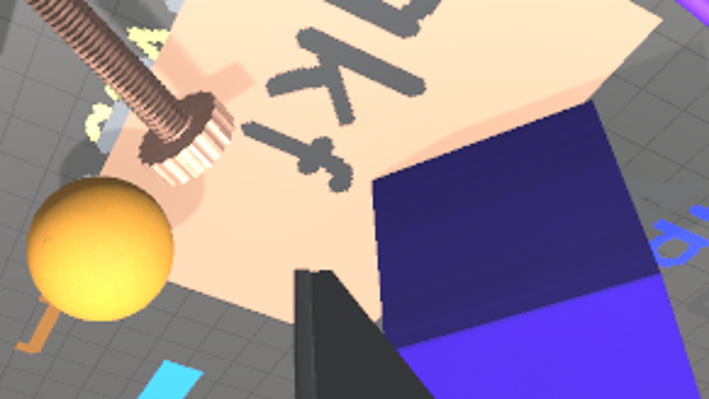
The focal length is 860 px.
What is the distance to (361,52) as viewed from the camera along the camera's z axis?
166mm

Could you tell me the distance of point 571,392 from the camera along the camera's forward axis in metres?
0.16

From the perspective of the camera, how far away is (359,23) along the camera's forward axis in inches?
6.35

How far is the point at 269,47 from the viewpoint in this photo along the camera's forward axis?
164 mm

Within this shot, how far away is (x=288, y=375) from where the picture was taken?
0.23 meters

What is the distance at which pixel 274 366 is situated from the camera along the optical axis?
9.13 inches

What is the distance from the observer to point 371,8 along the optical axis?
159mm

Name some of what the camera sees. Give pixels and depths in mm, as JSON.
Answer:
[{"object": "bolt", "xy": [174, 125], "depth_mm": 159}, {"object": "ball", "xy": [101, 249], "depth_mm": 162}, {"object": "block", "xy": [532, 293], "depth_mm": 149}]

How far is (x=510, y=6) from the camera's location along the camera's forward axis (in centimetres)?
16.1
